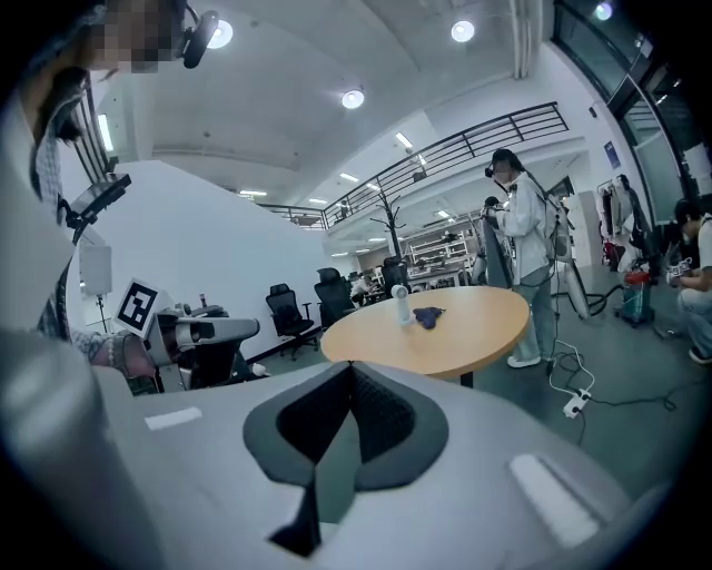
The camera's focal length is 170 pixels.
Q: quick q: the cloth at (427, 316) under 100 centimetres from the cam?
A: Yes.
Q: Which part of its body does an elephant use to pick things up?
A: An elephant picks things up with its trunk.
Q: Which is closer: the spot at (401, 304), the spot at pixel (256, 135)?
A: The spot at (401, 304).
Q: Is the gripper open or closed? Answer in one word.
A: Closed
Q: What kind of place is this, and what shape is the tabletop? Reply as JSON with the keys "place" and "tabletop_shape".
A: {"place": "large indoor workspace", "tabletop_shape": "round"}
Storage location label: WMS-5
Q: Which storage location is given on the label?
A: Location WMS-5
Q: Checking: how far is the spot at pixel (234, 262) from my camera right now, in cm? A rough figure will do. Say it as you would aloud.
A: Two hundred seventeen centimetres.
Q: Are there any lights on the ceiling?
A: Yes, there are several lights on the ceiling.
